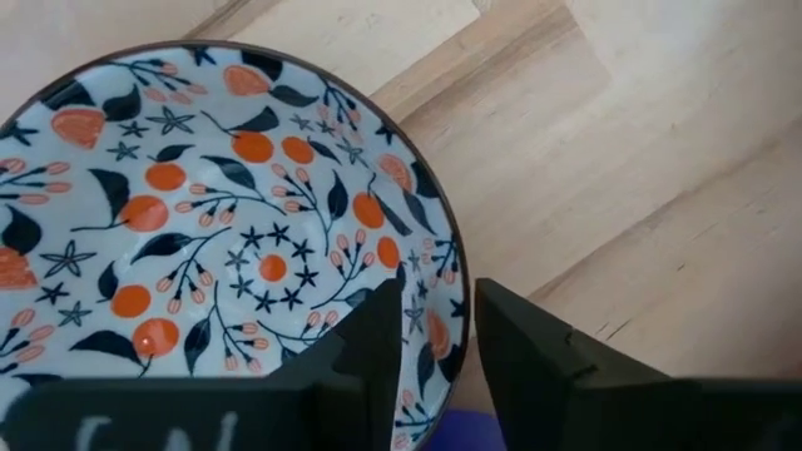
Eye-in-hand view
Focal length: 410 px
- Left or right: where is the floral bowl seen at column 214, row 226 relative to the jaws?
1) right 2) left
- 2
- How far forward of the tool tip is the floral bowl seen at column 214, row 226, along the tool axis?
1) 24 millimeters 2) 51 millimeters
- 1
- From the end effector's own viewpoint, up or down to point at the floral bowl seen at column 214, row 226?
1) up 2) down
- 1
